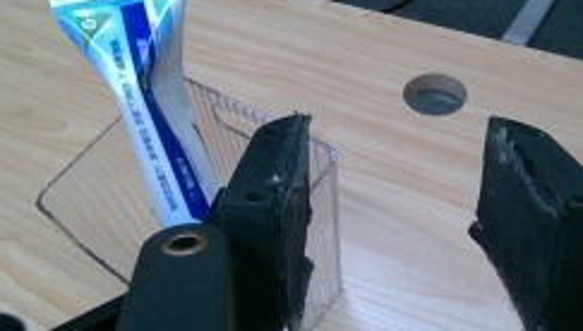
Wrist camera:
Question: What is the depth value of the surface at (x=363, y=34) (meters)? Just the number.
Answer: 0.461

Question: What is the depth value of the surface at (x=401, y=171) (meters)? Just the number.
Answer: 0.356

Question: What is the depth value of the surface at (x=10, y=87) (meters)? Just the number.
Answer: 0.485

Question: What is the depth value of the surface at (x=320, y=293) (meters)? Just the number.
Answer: 0.281

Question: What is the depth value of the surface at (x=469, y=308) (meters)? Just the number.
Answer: 0.287

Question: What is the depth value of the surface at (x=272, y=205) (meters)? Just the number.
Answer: 0.075

